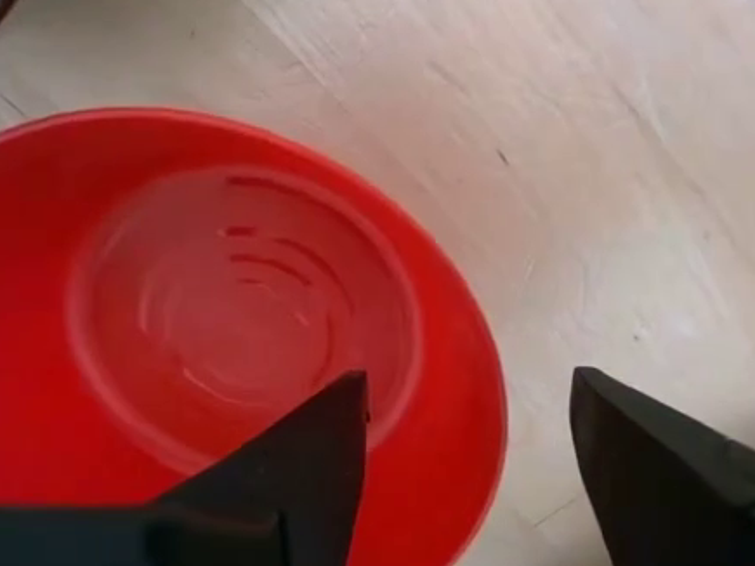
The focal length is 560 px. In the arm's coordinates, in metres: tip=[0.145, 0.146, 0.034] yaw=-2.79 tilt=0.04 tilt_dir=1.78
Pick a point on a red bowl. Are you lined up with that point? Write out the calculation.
Red bowl: pixel (183, 327)
Spot straight below the gripper: (454, 317)
Gap right in the image ≈ -0.070 m
Gap up in the image ≈ -0.006 m
Image right, in the arm's axes = (cos(yaw), sin(yaw)) = (cos(-2.79), sin(-2.79)) = (-0.939, -0.344)
Image up, in the arm's axes = (-sin(yaw), cos(yaw)) = (0.344, -0.939)
Move = gap right × image right + gap up × image up = -0.070 × (-0.939, -0.344) + (-0.006) × (0.344, -0.939) = (0.064, 0.030) m
New position = tip + move = (0.145, 0.146) + (0.064, 0.030) = (0.209, 0.176) m
Distance to move = √(0.064² + 0.030²) = 0.071 m
Lined up (within 0.02 m)? 0.071 ≥ 0.02, so no
